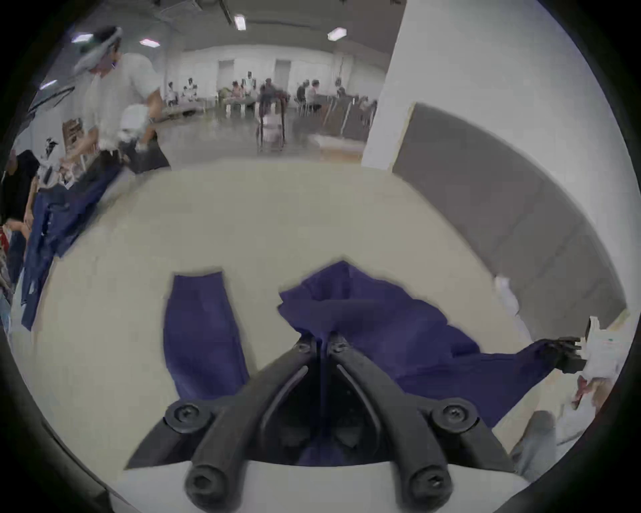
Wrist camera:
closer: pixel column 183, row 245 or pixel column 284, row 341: pixel column 284, row 341
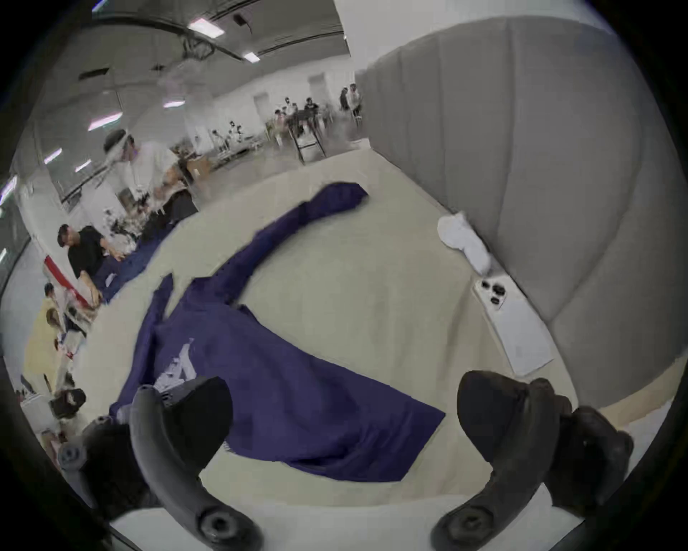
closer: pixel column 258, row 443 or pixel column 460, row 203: pixel column 258, row 443
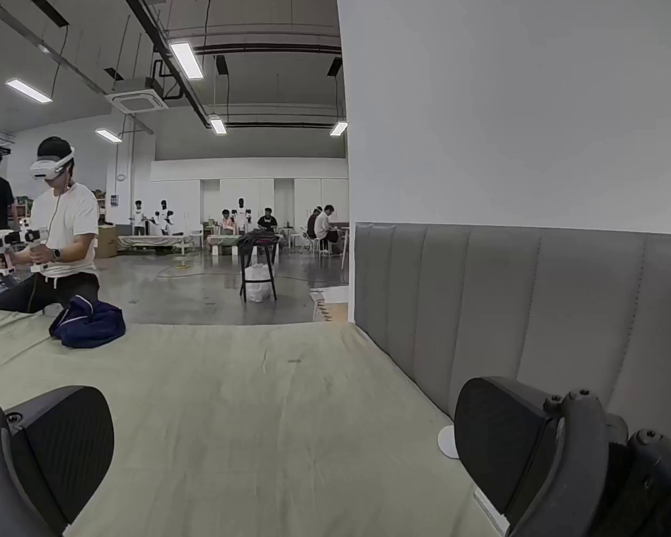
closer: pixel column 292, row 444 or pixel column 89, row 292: pixel column 292, row 444
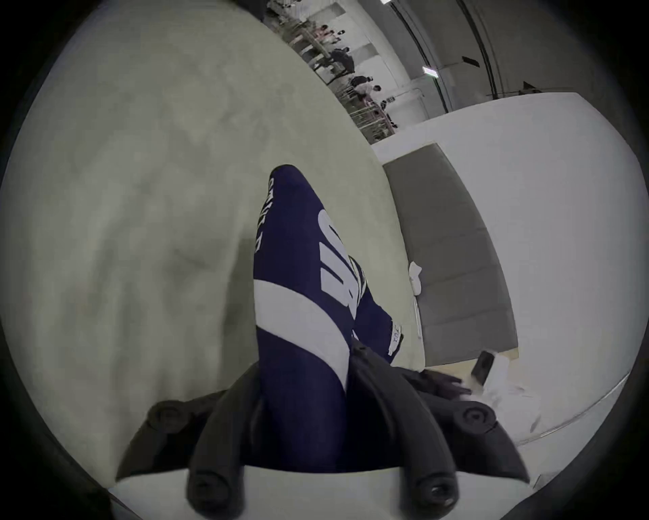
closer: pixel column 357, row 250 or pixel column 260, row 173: pixel column 260, row 173
